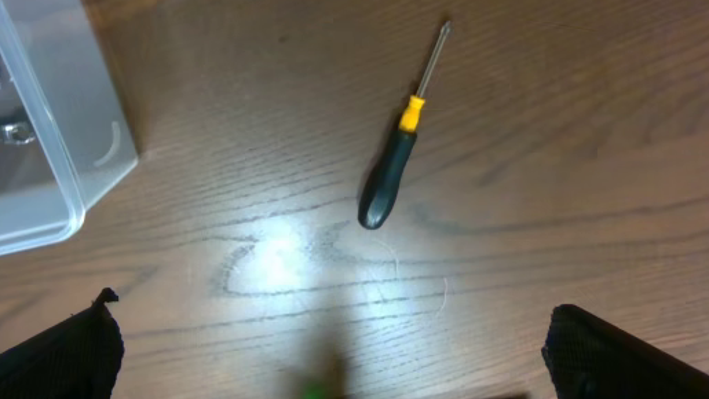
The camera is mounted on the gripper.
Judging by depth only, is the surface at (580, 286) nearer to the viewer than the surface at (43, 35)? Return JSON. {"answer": false}
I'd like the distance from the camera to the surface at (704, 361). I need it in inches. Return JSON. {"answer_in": 15.1}
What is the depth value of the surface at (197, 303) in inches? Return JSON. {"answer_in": 14.5}
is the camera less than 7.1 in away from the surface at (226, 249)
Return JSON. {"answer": false}
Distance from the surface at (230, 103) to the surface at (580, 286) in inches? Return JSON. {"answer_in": 11.7}
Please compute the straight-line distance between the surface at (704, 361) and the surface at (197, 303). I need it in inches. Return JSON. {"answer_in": 16.4}
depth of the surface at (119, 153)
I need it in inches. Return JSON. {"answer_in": 12.6}
